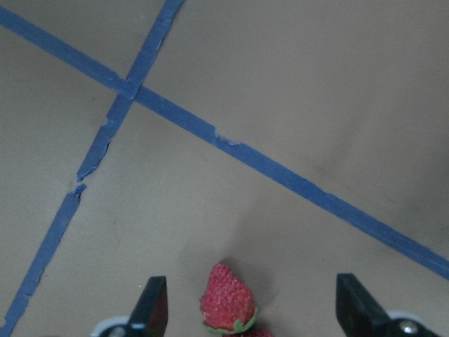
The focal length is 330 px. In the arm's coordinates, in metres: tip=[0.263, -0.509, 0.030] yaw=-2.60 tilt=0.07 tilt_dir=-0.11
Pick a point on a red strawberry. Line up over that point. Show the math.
Red strawberry: at (228, 308)
Spot straight below the gripper: (250, 261)
Error right in the image ~ -0.012 m
Error up in the image ~ -0.016 m
Image right, in the arm's axes = (cos(yaw), sin(yaw)) = (cos(-2.60), sin(-2.60)) = (-0.857, -0.516)
Image up, in the arm's axes = (-sin(yaw), cos(yaw)) = (0.516, -0.857)
Move = error right * image right + error up * image up = -0.012 * (-0.857, -0.516) + (-0.016) * (0.516, -0.857) = (0.002, 0.020) m
Target = tip + move = (0.263, -0.509) + (0.002, 0.020) = (0.265, -0.489) m
Length of the move = sqrt(0.002**2 + 0.020**2) = 0.02010 m
Lined up already (within 0.02 m)? 0.02010 >= 0.02, so no
